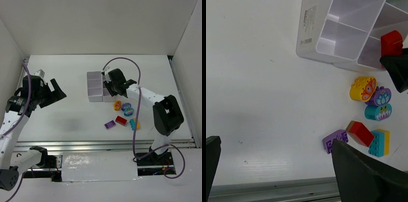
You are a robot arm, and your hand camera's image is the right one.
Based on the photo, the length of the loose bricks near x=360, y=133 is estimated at 7 cm.
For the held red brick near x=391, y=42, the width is 4 cm.
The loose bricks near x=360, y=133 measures 4 cm across.
